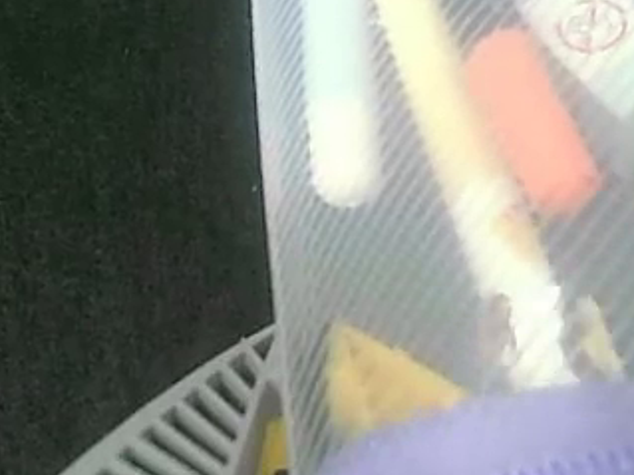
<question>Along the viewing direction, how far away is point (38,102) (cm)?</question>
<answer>24.3</answer>
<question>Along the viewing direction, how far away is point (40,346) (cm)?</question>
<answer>26.0</answer>
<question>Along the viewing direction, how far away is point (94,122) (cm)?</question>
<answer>24.3</answer>
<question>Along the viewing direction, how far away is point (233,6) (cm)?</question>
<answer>23.2</answer>
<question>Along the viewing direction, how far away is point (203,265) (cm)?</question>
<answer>25.0</answer>
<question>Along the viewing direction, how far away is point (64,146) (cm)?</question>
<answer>24.5</answer>
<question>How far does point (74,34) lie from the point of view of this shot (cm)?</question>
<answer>23.8</answer>
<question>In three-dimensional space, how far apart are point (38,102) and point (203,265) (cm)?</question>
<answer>6.0</answer>
